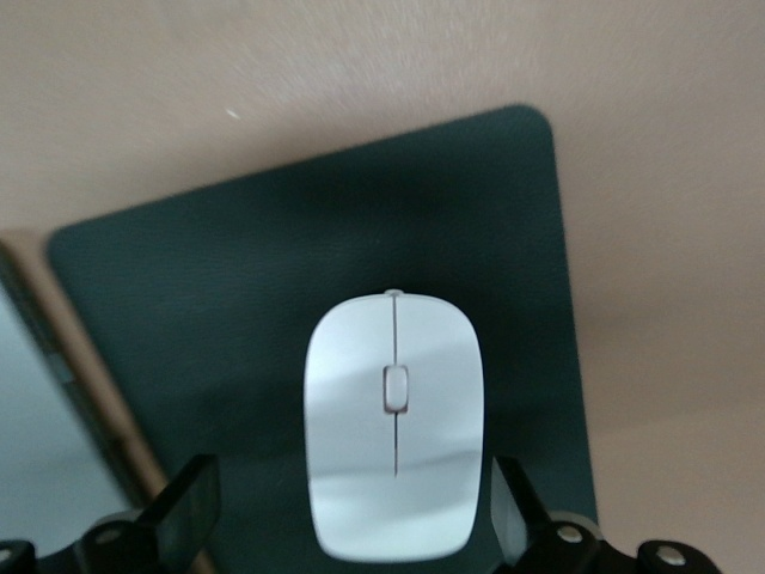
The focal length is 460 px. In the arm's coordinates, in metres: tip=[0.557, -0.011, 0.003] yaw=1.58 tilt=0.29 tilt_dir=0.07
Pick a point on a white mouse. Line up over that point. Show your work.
White mouse: pixel (393, 425)
Going straight down, the gripper lands at: (357, 467)
Error right in the picture ≈ 0.013 m
Error up in the picture ≈ 0.023 m
Picture right, in the arm's axes = (cos(yaw), sin(yaw)) = (cos(1.58), sin(1.58)) = (-0.009, 1.000)
Picture up, in the arm's axes = (-sin(yaw), cos(yaw)) = (-1.000, -0.009)
Move = error right × picture right + error up × picture up = 0.013 × (-0.009, 1.000) + 0.023 × (-1.000, -0.009) = (-0.023, 0.013) m
Target = tip + move = (0.557, -0.011) + (-0.023, 0.013) = (0.534, 0.002) m
Distance to move = √((-0.023)² + 0.013²) = 0.026 m
Already lined up (within 0.02 m)? 0.026 ≥ 0.02, so no
